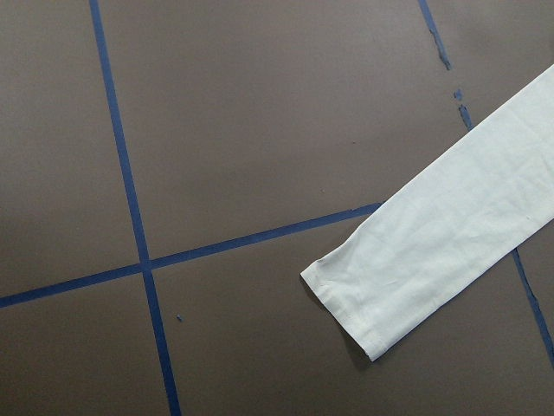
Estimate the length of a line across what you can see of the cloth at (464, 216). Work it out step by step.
Actual span ≈ 12.9 cm
Opposite edges: (425, 169), (499, 259)
Apparent span = √((499 - 425)² + (259 - 169)²) = 117 px
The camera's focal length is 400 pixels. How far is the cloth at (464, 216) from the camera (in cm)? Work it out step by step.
Distance = focal length × actual span / apparent span = 400 × 12.9 / 117 = 44.1 cm
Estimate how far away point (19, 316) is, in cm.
40.3
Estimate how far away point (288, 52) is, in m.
0.485
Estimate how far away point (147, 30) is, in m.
0.477
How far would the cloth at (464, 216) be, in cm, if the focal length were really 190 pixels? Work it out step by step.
Distance = focal length × actual span / apparent span = 190 × 12.9 / 117 = 20.9 cm
